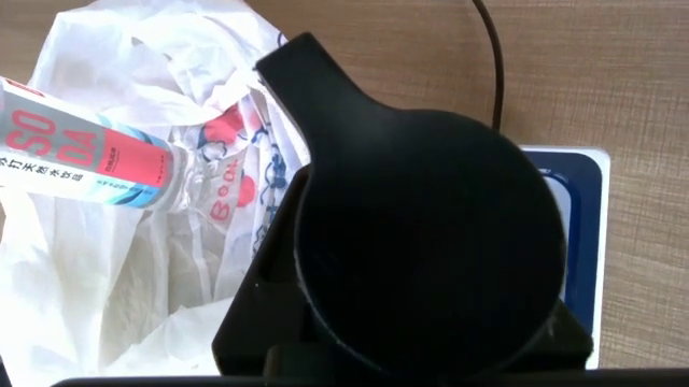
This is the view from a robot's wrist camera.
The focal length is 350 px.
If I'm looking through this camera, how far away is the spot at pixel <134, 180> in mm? 236 millimetres.
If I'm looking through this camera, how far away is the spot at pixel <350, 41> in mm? 284 millimetres.
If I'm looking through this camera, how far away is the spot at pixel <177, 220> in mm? 296 millimetres.
